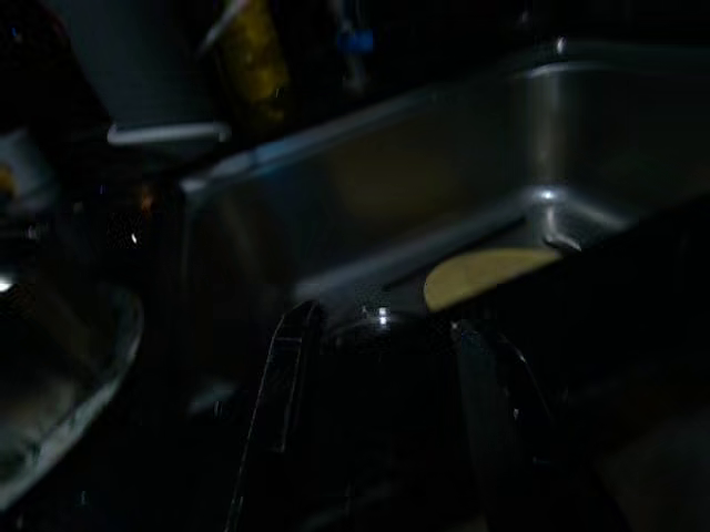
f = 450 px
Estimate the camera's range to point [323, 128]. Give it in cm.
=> approx. 50.6 cm
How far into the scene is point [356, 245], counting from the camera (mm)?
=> approx. 579 mm
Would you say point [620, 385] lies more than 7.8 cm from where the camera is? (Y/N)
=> Y
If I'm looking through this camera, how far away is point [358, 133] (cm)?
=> approx. 51.4 cm
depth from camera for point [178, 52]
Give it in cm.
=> approx. 44.9 cm
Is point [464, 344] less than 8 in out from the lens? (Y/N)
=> Y
